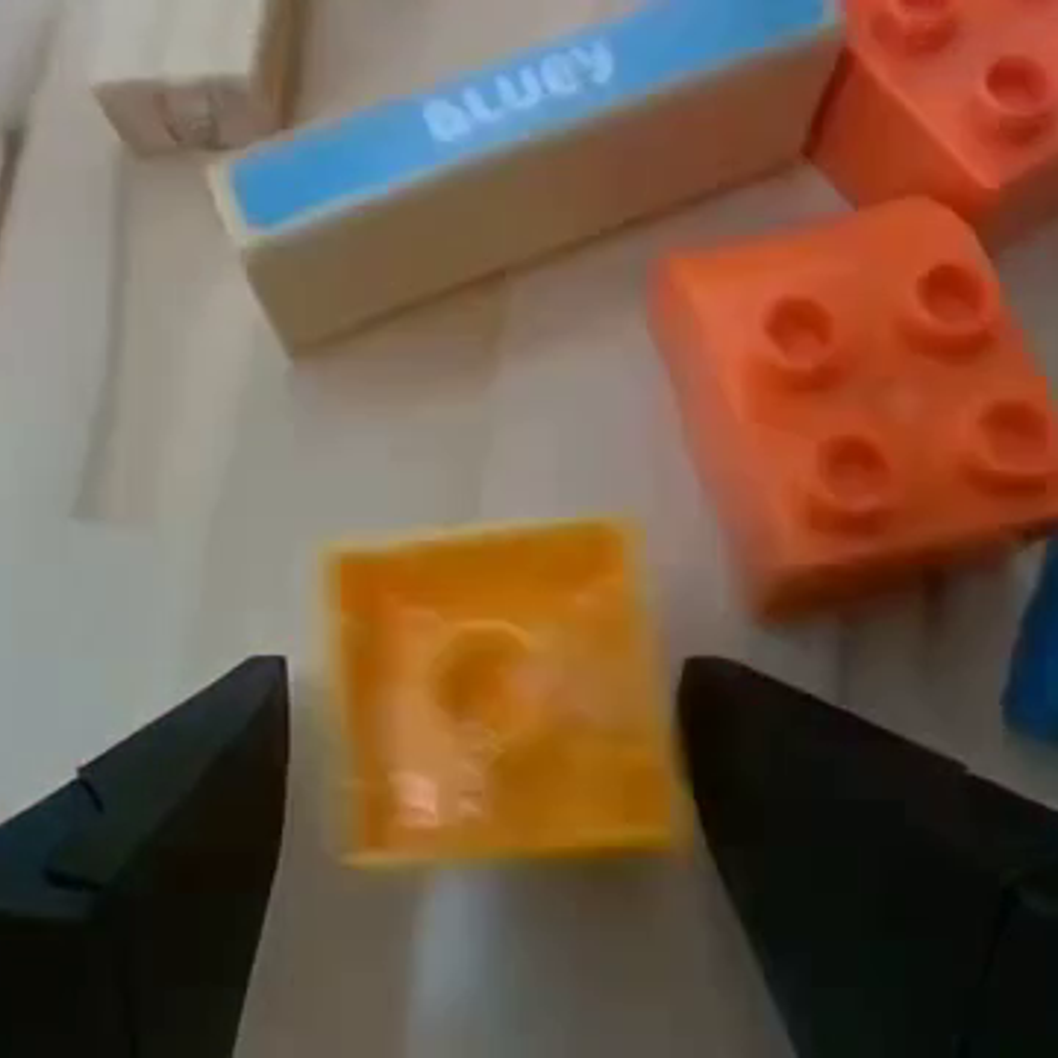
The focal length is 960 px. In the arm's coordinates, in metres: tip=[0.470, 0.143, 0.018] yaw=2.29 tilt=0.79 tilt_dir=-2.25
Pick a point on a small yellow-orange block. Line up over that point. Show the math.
Small yellow-orange block: at (495, 686)
Going straight down, the gripper lands at: (484, 702)
Error right in the image: about 0.002 m
Error up in the image: about -0.003 m
Image right, in the arm's axes = (cos(yaw), sin(yaw)) = (cos(2.29), sin(2.29)) = (-0.659, 0.752)
Image up, in the arm's axes = (-sin(yaw), cos(yaw)) = (-0.752, -0.659)
Move = error right * image right + error up * image up = 0.002 * (-0.659, 0.752) + (-0.003) * (-0.752, -0.659) = (0.001, 0.003) m
Target = tip + move = (0.470, 0.143) + (0.001, 0.003) = (0.471, 0.146) m
Length of the move = sqrt(0.001^2 + 0.003^2) = 0.003 m
Lined up before moving (within 0.02 m)? 0.003 < 0.02, so yes
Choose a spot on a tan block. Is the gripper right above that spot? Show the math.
Tan block: at (521, 154)
Going straight down, the gripper lands at: (484, 702)
Error right in the image: about 0.009 m
Error up in the image: about 0.057 m
Image right, in the arm's axes = (cos(yaw), sin(yaw)) = (cos(2.29), sin(2.29)) = (-0.659, 0.752)
Image up, in the arm's axes = (-sin(yaw), cos(yaw)) = (-0.752, -0.659)
Move = error right * image right + error up * image up = 0.009 * (-0.659, 0.752) + 0.057 * (-0.752, -0.659) = (-0.049, -0.031) m
Target = tip + move = (0.470, 0.143) + (-0.049, -0.031) = (0.421, 0.112) m
Length of the move = sqrt((-0.049)^2 + (-0.031)^2) = 0.058 m
Lined up (within 0.02 m)? 0.058 >= 0.02, so no
